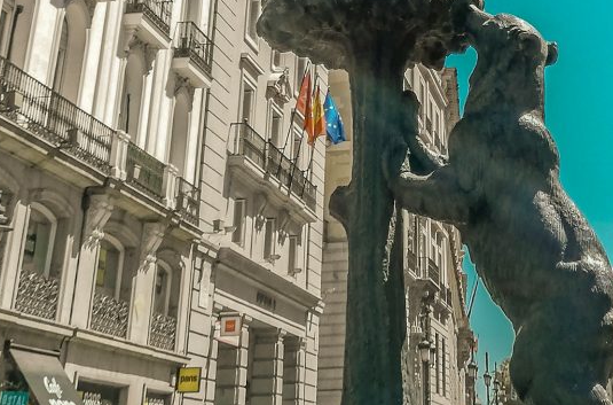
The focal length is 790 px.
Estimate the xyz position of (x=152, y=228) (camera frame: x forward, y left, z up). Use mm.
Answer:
(20073, 3748, -652)

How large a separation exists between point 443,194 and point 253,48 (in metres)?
23.4

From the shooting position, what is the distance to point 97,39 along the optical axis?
19.2 m

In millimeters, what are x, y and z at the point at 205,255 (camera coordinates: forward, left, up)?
(22382, 2757, -1463)

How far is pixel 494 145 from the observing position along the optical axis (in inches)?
166

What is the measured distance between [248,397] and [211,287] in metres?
5.05

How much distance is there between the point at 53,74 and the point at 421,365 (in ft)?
82.4

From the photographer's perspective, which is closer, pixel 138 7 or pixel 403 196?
pixel 403 196

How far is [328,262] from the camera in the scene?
113ft

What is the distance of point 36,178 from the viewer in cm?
1666

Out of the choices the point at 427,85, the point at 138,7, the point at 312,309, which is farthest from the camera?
the point at 427,85

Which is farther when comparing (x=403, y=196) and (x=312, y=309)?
(x=312, y=309)

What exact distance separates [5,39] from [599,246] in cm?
1520

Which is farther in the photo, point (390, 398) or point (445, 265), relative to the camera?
point (445, 265)

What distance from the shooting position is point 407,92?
15.4ft

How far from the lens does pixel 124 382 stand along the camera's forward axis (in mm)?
18742

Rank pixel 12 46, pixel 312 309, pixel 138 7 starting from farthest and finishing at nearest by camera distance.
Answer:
1. pixel 312 309
2. pixel 138 7
3. pixel 12 46

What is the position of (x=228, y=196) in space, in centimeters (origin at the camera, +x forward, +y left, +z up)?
(2407, 229, 17)

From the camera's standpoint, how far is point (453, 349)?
170 ft

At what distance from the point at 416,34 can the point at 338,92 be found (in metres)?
31.5

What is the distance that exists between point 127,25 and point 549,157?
57.3 feet

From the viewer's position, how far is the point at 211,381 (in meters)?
22.5

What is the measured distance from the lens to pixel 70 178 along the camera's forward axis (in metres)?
17.4
